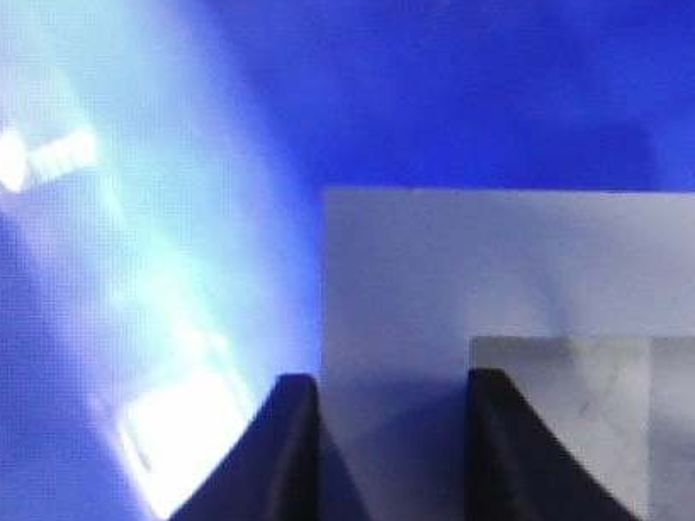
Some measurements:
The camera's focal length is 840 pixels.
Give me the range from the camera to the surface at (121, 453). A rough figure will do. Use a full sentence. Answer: The distance between the camera and the surface at (121, 453) comes out to 205 mm.
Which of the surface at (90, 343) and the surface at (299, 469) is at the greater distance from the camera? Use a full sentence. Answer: Of the surface at (90, 343) and the surface at (299, 469), the more remote from the camera is the surface at (90, 343).
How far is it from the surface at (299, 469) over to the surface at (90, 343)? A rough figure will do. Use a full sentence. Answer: The surface at (90, 343) lies at a distance from the surface at (299, 469) of about 126 mm.
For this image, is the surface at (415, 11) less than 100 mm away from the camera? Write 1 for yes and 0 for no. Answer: 0
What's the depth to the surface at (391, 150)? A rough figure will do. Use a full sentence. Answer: Relative to the camera, the surface at (391, 150) sits at a depth of 225 mm.
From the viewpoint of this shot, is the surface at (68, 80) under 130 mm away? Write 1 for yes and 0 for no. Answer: 0
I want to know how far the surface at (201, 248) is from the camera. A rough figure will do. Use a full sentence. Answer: The surface at (201, 248) lies at roughly 218 mm from the camera.
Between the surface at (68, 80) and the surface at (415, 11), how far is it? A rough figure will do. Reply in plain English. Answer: Straight-line distance, the surface at (415, 11) to the surface at (68, 80): 97 mm.
